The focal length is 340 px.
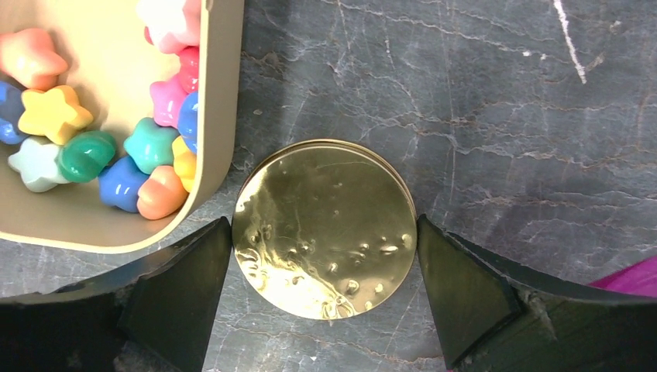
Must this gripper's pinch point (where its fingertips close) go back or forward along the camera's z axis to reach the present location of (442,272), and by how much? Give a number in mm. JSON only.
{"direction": "back", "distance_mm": 35}

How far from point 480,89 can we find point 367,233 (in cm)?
7.7

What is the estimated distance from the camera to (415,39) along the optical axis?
13.6 centimetres

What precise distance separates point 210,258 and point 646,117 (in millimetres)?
187

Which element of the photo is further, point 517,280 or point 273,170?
point 273,170

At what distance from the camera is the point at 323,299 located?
151 mm

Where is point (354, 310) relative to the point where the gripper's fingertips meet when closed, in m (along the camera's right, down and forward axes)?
(0.014, 0.040, 0.003)

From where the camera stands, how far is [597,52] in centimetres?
13.5

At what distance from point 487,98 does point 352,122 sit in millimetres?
58

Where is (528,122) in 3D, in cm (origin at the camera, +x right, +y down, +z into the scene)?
(8.6, -2.8, 14.3)

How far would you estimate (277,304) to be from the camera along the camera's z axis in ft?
0.503

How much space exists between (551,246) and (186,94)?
174mm

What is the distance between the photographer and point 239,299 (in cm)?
16.9

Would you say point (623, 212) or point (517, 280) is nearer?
point (517, 280)

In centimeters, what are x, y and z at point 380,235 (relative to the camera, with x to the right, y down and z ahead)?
(2.3, 2.1, 14.5)

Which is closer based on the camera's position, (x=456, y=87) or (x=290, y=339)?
(x=456, y=87)

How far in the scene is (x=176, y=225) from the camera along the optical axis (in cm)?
11.3

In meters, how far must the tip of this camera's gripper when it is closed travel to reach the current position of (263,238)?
0.027

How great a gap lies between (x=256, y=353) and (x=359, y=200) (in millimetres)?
103

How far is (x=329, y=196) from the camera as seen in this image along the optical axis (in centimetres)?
14.1

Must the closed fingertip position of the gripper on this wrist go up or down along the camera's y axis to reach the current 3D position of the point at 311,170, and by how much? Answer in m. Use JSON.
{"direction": "up", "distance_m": 0.023}

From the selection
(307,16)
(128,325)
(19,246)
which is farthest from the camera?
(19,246)

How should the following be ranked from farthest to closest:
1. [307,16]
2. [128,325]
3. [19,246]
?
[19,246] → [307,16] → [128,325]

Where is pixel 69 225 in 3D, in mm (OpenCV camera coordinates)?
(-98, 14, 126)

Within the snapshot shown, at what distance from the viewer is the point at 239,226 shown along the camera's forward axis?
0.476ft

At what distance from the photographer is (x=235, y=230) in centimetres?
14.5

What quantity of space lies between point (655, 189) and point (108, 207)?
24.3 cm
